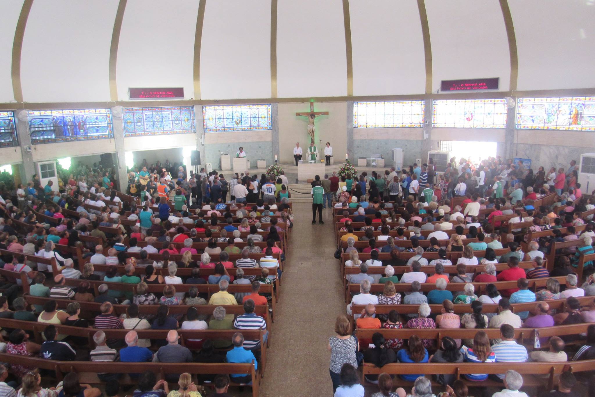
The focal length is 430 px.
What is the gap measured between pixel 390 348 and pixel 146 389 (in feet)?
9.80

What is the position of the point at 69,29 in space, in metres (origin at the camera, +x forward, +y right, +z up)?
(16.33, -8.77, 6.47)

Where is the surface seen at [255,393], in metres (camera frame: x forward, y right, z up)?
(5.39, -0.53, -2.47)

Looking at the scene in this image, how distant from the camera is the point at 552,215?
10.0 meters

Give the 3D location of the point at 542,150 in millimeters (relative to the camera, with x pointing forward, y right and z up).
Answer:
(16781, 9659, 1880)

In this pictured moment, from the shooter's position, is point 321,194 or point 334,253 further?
point 321,194

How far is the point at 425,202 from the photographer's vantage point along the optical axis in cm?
1318

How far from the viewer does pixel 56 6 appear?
615 inches

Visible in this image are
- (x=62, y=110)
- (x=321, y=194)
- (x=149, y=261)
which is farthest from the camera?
(x=62, y=110)

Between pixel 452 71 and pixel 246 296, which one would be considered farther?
pixel 452 71

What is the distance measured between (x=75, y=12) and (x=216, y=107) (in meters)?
7.25

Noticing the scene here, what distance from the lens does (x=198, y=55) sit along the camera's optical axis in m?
19.8

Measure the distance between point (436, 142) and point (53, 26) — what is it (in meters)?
16.8

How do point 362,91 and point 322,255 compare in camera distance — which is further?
point 362,91

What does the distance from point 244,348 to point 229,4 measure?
1690cm

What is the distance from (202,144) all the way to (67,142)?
6034 millimetres

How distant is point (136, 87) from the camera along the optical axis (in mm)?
19141

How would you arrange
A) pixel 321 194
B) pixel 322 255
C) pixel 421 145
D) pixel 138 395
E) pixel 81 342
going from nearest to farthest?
pixel 138 395 < pixel 81 342 < pixel 322 255 < pixel 321 194 < pixel 421 145

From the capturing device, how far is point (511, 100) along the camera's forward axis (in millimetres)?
17719

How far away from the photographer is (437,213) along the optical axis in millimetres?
11805

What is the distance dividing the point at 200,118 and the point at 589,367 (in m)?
19.0

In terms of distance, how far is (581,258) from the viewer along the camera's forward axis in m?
8.20

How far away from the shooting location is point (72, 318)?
5.98m
